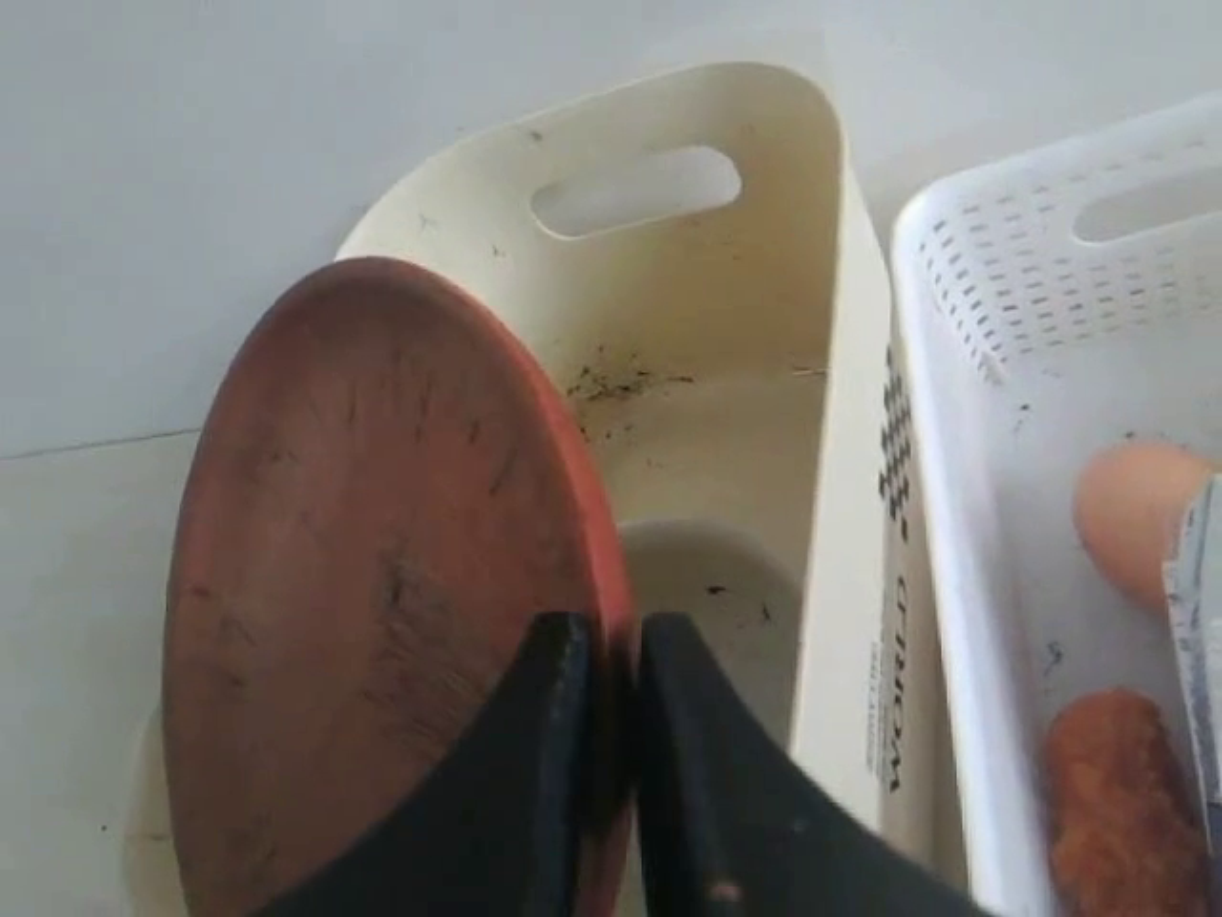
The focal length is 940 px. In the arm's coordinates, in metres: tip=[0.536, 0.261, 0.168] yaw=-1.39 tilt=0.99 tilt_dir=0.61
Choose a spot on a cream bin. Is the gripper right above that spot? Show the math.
Cream bin: at (841, 537)
Where the gripper would land: (619, 685)
Gap right in the image ≈ 0.008 m
Gap up in the image ≈ 0.047 m
Image right, in the arm's axes = (cos(yaw), sin(yaw)) = (cos(-1.39), sin(-1.39)) = (0.180, -0.984)
Image up, in the arm's axes = (-sin(yaw), cos(yaw)) = (0.984, 0.180)
Move = gap right × image right + gap up × image up = 0.008 × (0.180, -0.984) + 0.047 × (0.984, 0.180) = (0.048, 0.001) m
New position = tip + move = (0.536, 0.261) + (0.048, 0.001) = (0.584, 0.262) m
Distance to move = √(0.048² + 0.001²) = 0.048 m
Lined up (within 0.02 m)? 0.048 ≥ 0.02, so no
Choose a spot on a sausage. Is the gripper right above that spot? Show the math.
Sausage: at (1127, 791)
Where the gripper would land: (619, 685)
Gap right in the image ≈ 0.044 m
Gap up in the image ≈ 0.006 m, ignoring height (the point only appears below the landing spot because of the viewpoint)
Image right, in the arm's axes = (cos(yaw), sin(yaw)) = (cos(-1.39), sin(-1.39)) = (0.180, -0.984)
Image up, in the arm's axes = (-sin(yaw), cos(yaw)) = (0.984, 0.180)
Move = gap right × image right + gap up × image up = 0.044 × (0.180, -0.984) + 0.006 × (0.984, 0.180) = (0.014, -0.042) m
New position = tip + move = (0.536, 0.261) + (0.014, -0.042) = (0.550, 0.219) m
Distance to move = √(0.014² + (-0.042)²) = 0.044 m
Lined up (within 0.02 m)? 0.044 ≥ 0.02, so no
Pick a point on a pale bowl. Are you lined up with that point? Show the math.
Pale bowl: at (697, 575)
Where the gripper would land: (619, 685)
Gap right in the image ≈ -0.083 m, ignoring height (the point only appears right of the landing spot because of the viewpoint)
Gap up in the image ≈ 0.092 m
Image right, in the arm's axes = (cos(yaw), sin(yaw)) = (cos(-1.39), sin(-1.39)) = (0.180, -0.984)
Image up, in the arm's axes = (-sin(yaw), cos(yaw)) = (0.984, 0.180)
Move = gap right × image right + gap up × image up = -0.083 × (0.180, -0.984) + 0.092 × (0.984, 0.180) = (0.076, 0.098) m
New position = tip + move = (0.536, 0.261) + (0.076, 0.098) = (0.612, 0.359) m
Distance to move = √(0.076² + 0.098²) = 0.124 m
Lined up (within 0.02 m)? 0.124 ≥ 0.02, so no
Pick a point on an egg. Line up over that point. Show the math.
Egg: at (1144, 512)
Where the gripper would land: (619, 685)
Gap right in the image ≈ 0.063 m
Gap up in the image ≈ 0.074 m
Image right, in the arm's axes = (cos(yaw), sin(yaw)) = (cos(-1.39), sin(-1.39)) = (0.180, -0.984)
Image up, in the arm's axes = (-sin(yaw), cos(yaw)) = (0.984, 0.180)
Move = gap right × image right + gap up × image up = 0.063 × (0.180, -0.984) + 0.074 × (0.984, 0.180) = (0.084, -0.049) m
New position = tip + move = (0.536, 0.261) + (0.084, -0.049) = (0.620, 0.212) m
Distance to move = √(0.084² + (-0.049)²) = 0.097 m
Already lined up (within 0.02 m)? 0.097 ≥ 0.02, so no
